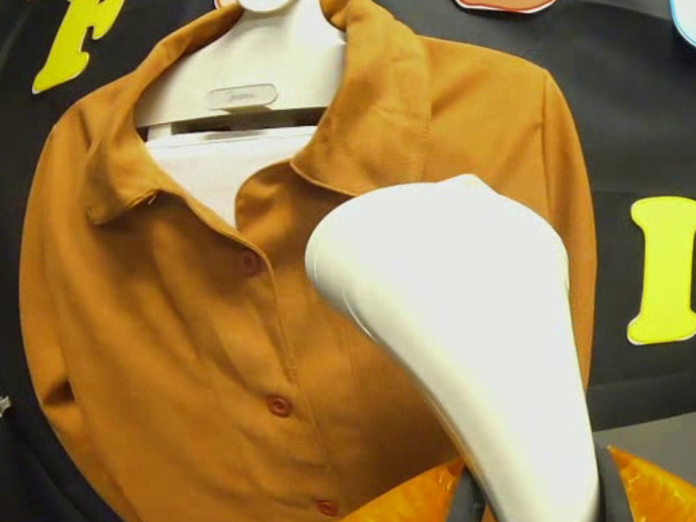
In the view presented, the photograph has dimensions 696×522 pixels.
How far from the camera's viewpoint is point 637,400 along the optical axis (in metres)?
0.704

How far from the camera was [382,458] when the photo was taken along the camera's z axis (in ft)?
0.814

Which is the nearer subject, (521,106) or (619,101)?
(521,106)

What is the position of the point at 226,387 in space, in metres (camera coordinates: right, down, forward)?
(-0.086, 0.089, 0.271)

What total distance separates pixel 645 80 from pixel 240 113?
70.8 centimetres

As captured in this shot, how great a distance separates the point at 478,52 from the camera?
265mm

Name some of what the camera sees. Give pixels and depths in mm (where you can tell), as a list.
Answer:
- orange shirt (210, 331): 270 mm
- white hanger form (250, 70)

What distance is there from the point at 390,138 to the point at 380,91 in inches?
1.31

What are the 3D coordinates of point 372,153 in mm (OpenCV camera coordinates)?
(11, -69, 245)

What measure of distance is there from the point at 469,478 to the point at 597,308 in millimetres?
695

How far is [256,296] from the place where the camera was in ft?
0.863

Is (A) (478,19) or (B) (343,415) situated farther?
(A) (478,19)

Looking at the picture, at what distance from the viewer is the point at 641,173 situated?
24.48 inches

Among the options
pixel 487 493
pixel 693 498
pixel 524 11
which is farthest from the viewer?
pixel 524 11

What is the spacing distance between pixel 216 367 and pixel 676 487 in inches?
10.21

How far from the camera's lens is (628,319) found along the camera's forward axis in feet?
2.219

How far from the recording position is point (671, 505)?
0.071 meters

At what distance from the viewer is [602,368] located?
0.697m
